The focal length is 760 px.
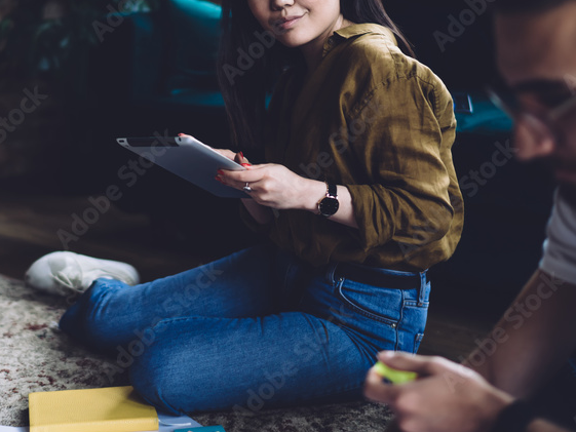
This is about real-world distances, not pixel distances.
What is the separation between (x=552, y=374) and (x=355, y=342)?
481mm

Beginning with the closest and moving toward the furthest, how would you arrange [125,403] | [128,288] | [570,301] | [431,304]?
1. [570,301]
2. [125,403]
3. [128,288]
4. [431,304]

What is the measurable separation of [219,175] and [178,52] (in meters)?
1.40

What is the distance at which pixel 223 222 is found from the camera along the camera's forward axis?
237cm

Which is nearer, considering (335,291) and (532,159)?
(532,159)

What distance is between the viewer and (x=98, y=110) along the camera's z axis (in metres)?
2.66

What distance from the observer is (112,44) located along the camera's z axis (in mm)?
2555

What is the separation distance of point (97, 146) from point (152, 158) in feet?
5.00

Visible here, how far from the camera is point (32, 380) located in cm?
150

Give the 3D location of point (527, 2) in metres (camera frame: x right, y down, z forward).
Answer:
(0.20, -0.18, 0.65)

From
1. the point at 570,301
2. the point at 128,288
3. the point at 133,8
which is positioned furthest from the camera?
the point at 133,8

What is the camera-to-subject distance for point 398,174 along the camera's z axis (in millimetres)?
1263

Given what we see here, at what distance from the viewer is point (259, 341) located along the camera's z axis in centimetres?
134

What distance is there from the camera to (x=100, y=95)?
8.64 ft

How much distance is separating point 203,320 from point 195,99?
3.83 ft

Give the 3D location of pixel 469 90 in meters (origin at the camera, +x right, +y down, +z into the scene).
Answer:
(0.53, -0.37, 2.30)

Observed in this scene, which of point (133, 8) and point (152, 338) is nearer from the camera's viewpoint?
point (152, 338)

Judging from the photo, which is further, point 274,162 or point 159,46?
point 159,46

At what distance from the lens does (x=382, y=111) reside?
4.13ft

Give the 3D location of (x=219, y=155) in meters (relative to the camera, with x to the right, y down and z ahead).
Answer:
(-0.11, -0.10, 1.25)

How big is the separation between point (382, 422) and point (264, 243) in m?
0.45

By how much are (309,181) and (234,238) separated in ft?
3.75

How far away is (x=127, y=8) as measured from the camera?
3181 mm
